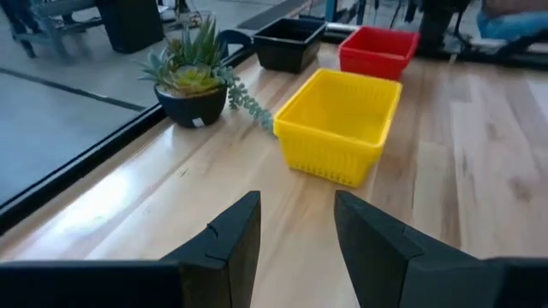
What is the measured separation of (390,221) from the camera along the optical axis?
0.077 m

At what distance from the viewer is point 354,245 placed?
0.086 m

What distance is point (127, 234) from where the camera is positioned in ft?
0.870

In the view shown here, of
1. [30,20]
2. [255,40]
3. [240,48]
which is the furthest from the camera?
[30,20]

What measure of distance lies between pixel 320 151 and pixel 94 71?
9.887 ft

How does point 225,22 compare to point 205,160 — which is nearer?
point 205,160

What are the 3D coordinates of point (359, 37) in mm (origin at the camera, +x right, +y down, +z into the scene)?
(161, -232, 536)

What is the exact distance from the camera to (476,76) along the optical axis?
1.758 ft

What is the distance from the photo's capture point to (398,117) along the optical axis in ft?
1.386

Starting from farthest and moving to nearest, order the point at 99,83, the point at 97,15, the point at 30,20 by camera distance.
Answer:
the point at 97,15 → the point at 30,20 → the point at 99,83

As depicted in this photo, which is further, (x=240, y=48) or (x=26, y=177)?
(x=26, y=177)

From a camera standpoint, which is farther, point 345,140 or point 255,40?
point 255,40

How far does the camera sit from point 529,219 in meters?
0.275

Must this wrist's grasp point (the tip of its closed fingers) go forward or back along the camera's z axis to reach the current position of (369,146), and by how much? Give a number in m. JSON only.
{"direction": "forward", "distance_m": 0.145}

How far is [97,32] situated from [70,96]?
1735mm

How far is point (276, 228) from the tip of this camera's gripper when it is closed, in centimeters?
16.9

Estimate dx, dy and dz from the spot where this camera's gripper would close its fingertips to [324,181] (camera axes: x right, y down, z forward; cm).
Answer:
(4.6, 1.0, 20.8)

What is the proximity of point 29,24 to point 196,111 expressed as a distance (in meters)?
3.379

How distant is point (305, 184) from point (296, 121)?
0.081m

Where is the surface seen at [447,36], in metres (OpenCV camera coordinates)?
(0.370, -0.260, 0.593)

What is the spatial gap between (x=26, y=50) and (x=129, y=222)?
3.862m

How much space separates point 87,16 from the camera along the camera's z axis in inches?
118.45

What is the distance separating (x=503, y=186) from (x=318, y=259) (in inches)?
9.27

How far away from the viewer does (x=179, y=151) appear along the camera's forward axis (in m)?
0.362

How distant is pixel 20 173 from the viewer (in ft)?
5.191

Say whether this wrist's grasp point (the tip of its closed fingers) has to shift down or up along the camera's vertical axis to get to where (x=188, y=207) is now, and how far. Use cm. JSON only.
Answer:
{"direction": "down", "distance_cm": 3.4}

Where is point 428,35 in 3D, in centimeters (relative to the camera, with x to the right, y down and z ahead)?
(32.8, -26.1, 59.1)
